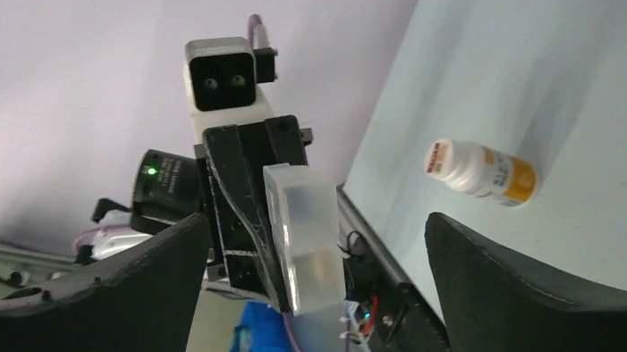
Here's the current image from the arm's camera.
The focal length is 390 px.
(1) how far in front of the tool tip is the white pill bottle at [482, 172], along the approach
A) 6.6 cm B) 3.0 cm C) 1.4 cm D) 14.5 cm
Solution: D)
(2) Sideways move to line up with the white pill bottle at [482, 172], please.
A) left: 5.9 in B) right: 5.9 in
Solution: B)
